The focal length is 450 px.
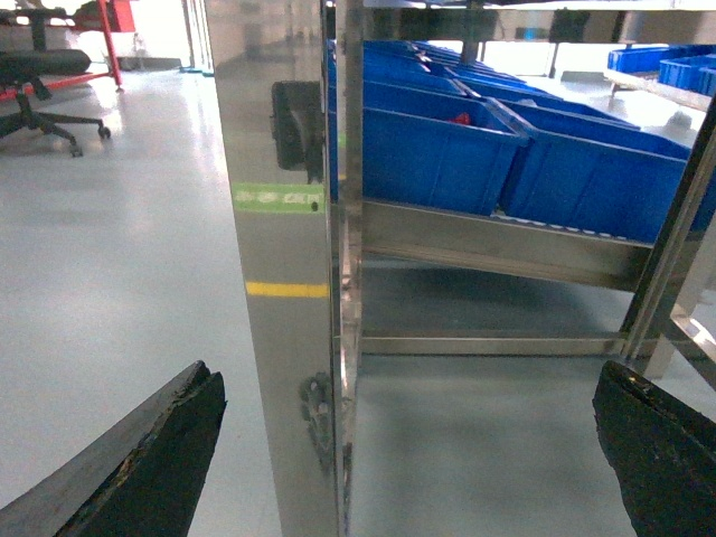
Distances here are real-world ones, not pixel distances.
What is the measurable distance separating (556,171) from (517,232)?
5.29 inches

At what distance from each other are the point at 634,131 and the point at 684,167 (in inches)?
13.33

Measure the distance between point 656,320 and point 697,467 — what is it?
88.1 centimetres

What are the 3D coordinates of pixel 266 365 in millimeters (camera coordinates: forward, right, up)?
(207, -45, -40)

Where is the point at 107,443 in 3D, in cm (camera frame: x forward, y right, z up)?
(7.3, -4.2, -2.7)

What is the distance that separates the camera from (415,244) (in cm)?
85.2

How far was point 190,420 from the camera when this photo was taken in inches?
3.35

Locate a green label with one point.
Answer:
(280, 197)

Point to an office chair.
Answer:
(46, 91)

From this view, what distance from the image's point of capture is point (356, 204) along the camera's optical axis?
0.71 metres

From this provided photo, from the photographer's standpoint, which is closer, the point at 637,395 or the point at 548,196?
the point at 637,395

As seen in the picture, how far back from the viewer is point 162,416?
3.06 inches

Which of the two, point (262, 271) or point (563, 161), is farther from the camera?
point (563, 161)

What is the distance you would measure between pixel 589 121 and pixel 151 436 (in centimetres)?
126.3

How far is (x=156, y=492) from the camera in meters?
0.07

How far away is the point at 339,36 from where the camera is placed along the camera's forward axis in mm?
620

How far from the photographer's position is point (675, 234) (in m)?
0.77

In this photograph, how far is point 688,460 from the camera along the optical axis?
0.242 feet

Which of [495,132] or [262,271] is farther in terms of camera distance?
[495,132]
